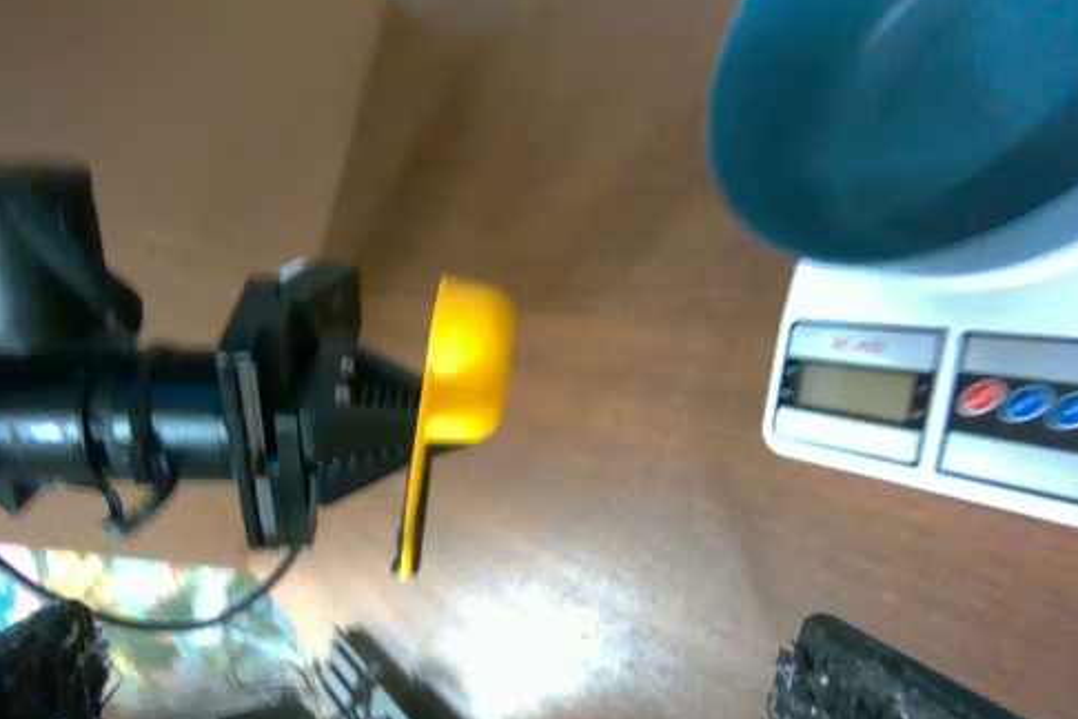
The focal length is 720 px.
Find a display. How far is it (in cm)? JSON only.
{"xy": [868, 393], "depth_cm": 30.5}
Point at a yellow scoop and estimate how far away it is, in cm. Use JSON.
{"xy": [473, 314], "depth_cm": 27.1}
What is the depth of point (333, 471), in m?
0.282
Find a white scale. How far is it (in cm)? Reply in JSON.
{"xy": [968, 385], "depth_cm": 27.4}
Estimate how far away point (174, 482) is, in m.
0.288
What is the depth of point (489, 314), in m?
0.273
